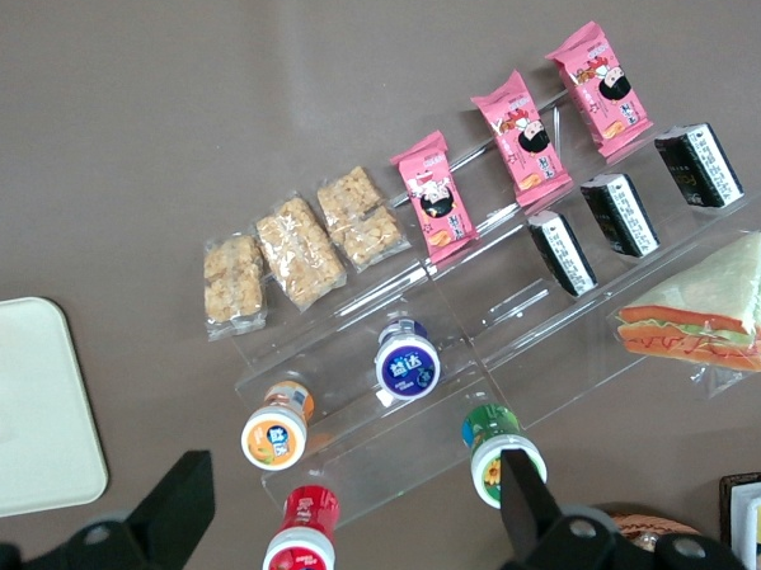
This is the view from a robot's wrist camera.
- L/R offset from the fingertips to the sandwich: right by 23.7 cm
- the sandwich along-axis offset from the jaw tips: 18.8 cm
